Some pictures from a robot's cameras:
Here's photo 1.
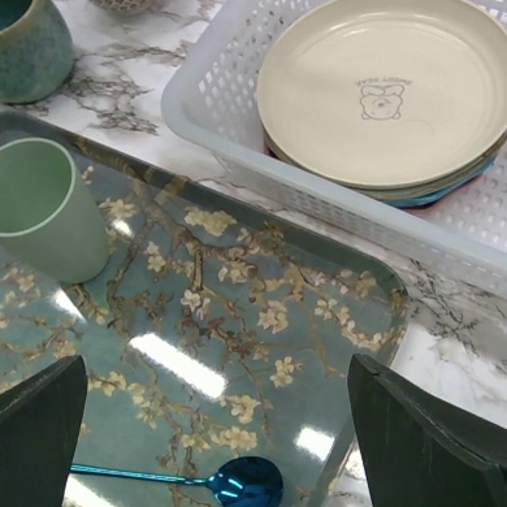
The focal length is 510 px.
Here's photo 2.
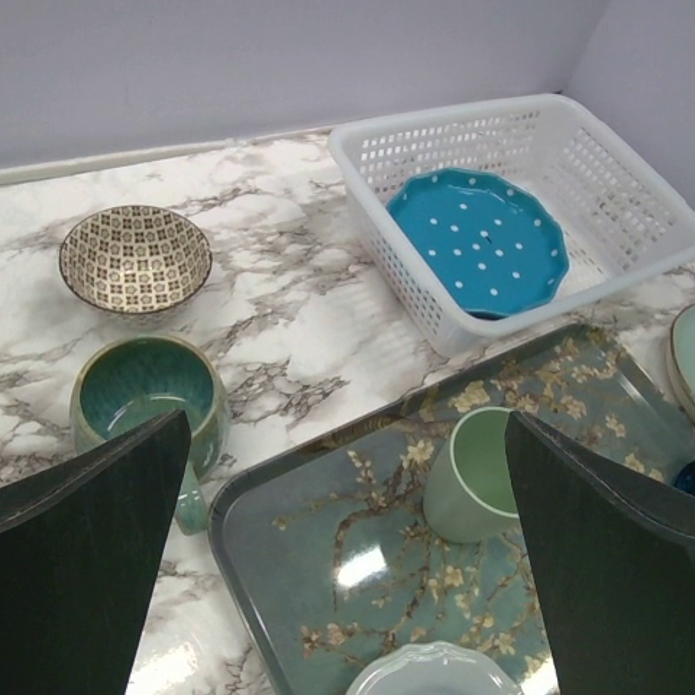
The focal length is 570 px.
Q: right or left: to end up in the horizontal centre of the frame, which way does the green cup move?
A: left
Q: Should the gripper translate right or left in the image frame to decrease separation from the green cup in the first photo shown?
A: left
